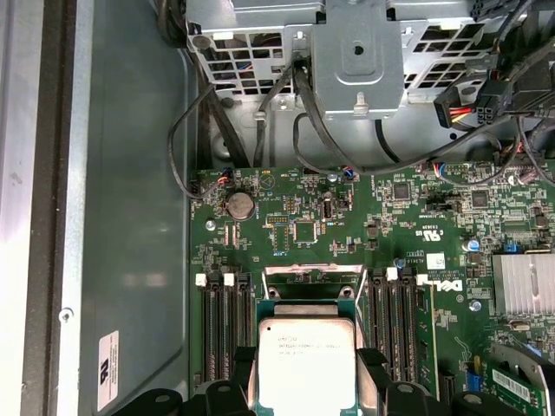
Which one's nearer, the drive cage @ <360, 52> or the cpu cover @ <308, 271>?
Closer: the drive cage

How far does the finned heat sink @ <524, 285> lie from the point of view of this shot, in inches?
Maybe 9.4 inches.

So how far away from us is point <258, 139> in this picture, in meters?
Close to 0.286 meters.

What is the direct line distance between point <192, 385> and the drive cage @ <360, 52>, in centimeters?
Around 25.2 centimeters.

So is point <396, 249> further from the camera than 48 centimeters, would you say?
no

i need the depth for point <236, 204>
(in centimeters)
Around 26.1 centimeters.

